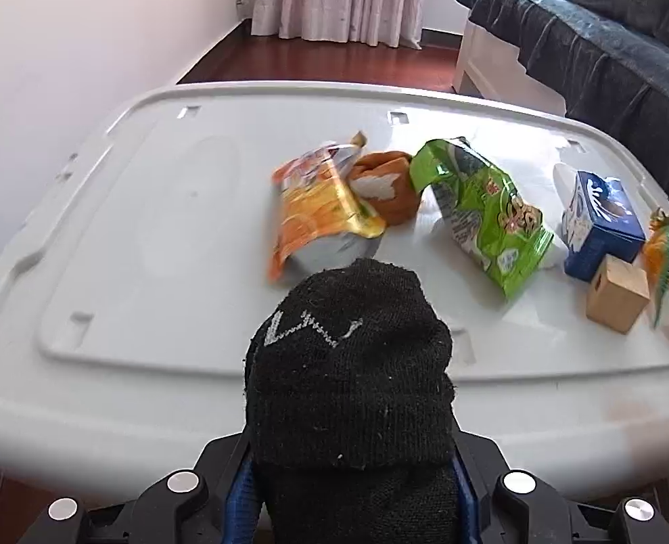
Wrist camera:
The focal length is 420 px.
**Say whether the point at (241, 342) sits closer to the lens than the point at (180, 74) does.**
Yes.

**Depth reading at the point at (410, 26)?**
1757 mm.

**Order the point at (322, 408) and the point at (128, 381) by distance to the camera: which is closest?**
The point at (322, 408).

